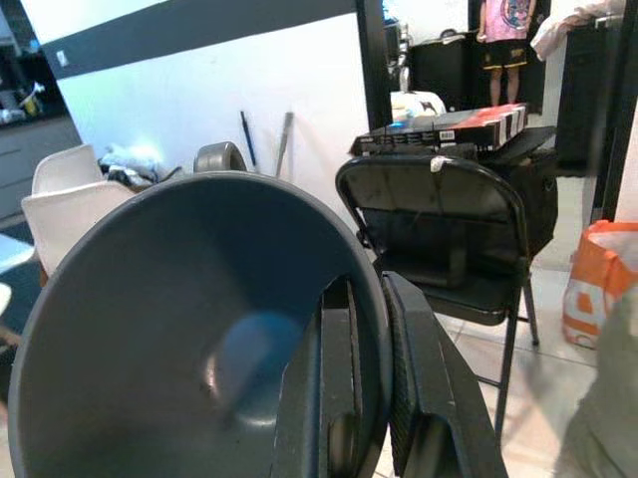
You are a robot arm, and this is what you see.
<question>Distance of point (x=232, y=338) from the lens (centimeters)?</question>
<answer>About 14 centimeters</answer>
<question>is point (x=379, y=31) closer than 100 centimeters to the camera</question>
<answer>No</answer>
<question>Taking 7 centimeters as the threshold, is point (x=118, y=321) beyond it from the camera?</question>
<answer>Yes</answer>
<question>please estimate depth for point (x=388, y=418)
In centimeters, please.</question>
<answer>About 7 centimeters</answer>
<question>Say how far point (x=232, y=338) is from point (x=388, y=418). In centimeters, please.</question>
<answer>About 8 centimeters</answer>
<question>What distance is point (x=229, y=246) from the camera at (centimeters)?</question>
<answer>About 12 centimeters</answer>
